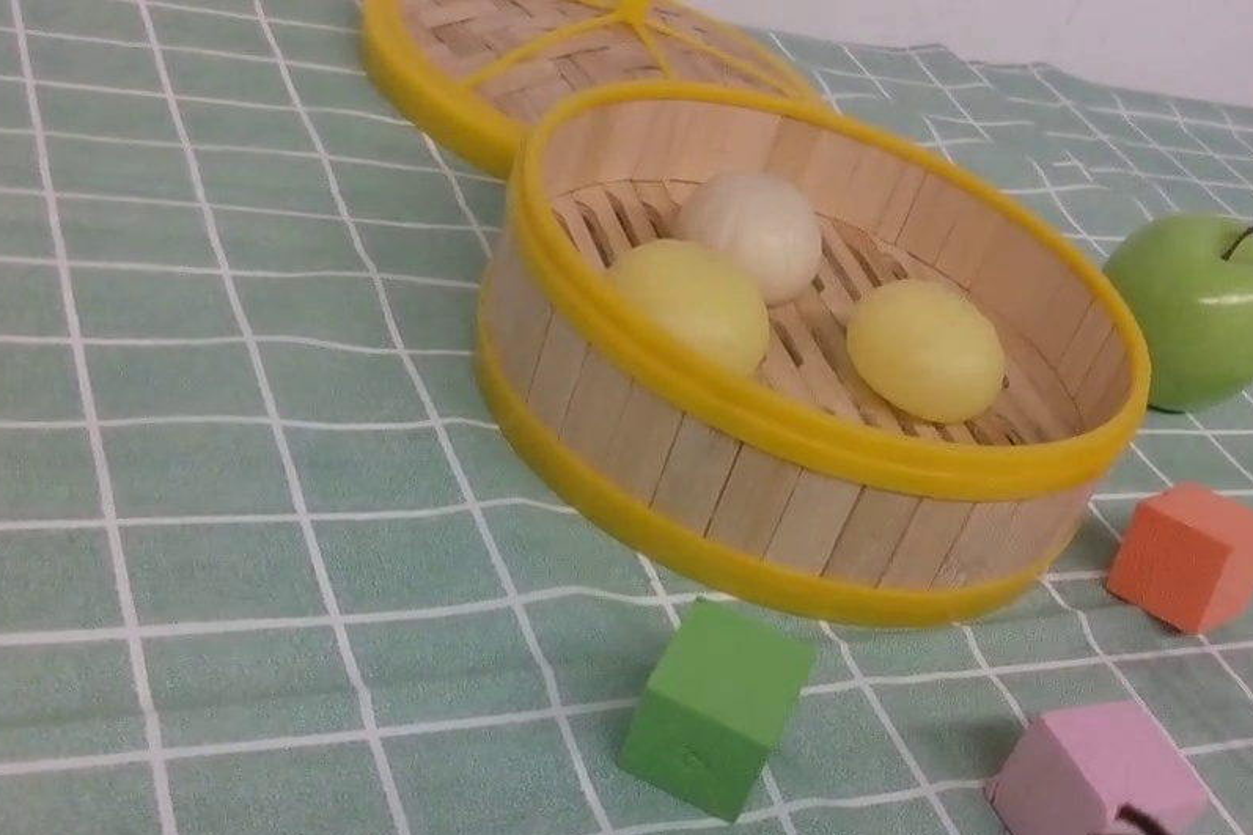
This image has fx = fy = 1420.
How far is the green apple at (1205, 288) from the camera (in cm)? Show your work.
True size ≈ 7.3 cm
Opposite edges: (1180, 214), (1241, 391)
Apparent size = √((1241 − 1180)² + (391 − 214)²) = 187 px
Distance = focal length × true size / apparent size = 1420 × 7.3 / 187 = 55.4 cm
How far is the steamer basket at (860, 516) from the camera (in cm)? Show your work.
True size ≈ 19.5 cm
Opposite edges: (502, 236), (1097, 484)
Apparent size = √((1097 − 502)² + (484 − 236)²) = 645 px
Distance = focal length × true size / apparent size = 1420 × 19.5 / 645 = 42.9 cm
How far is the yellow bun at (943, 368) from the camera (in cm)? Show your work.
True size ≈ 5.5 cm
Opposite edges: (868, 293), (985, 410)
Apparent size = √((985 − 868)² + (410 − 293)²) = 165 px
Distance = focal length × true size / apparent size = 1420 × 5.5 / 165 = 47.3 cm
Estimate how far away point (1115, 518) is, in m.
0.52
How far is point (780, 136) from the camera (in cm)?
53.9
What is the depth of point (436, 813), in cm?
32.5
